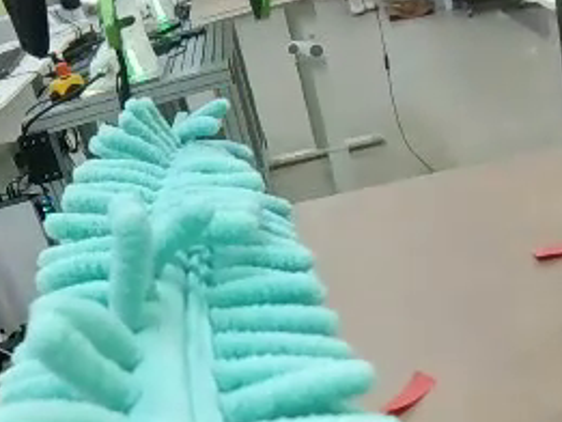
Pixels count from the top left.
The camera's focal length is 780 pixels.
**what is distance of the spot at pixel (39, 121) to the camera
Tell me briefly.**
It's about 206 cm away.

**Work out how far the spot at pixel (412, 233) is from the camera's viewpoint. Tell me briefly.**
75 cm from the camera.

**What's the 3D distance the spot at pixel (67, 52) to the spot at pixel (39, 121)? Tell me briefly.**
Looks like 50 cm.

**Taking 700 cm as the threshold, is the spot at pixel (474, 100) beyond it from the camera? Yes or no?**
No

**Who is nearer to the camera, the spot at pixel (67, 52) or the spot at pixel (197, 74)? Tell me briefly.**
The closer one is the spot at pixel (197, 74).

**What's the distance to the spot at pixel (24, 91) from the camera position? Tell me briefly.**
It's 226 cm away.

